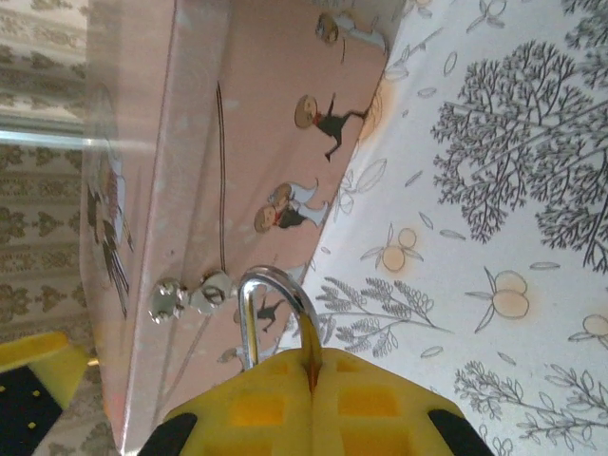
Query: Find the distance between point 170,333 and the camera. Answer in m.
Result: That's 0.165 m.
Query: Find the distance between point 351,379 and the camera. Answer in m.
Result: That's 0.074 m.
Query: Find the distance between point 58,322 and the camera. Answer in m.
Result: That's 0.697 m.
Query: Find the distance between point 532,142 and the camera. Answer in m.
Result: That's 0.110 m.
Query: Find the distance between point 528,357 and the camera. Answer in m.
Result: That's 0.113 m.
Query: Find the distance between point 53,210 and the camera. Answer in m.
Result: That's 0.723 m.
